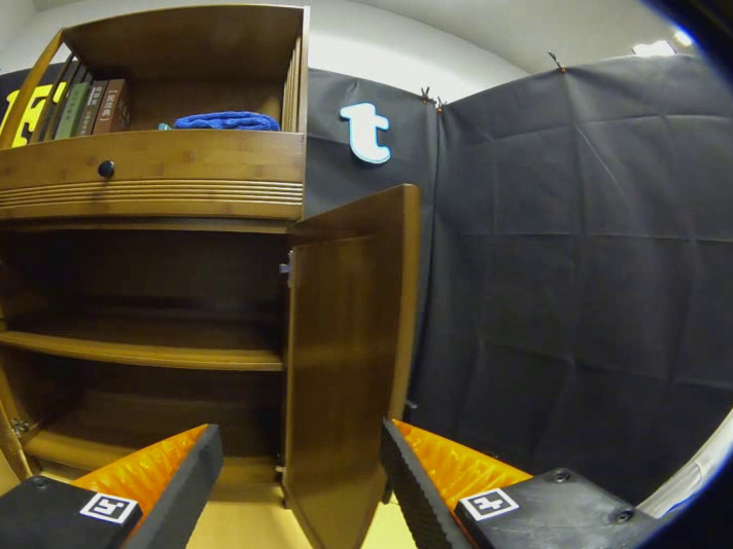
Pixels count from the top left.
Pixel x=257, y=266 sits 778 millimetres from the camera.
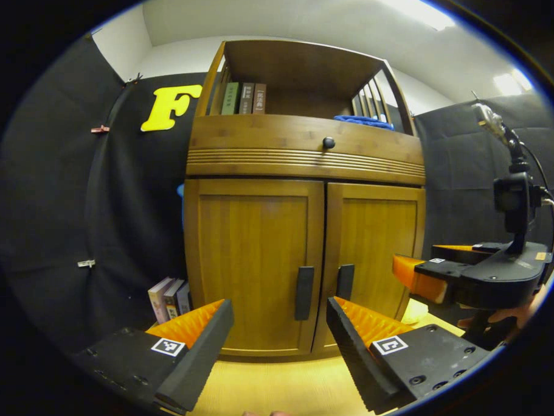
Pixel x=304, y=220 sits 382 millimetres from the camera.
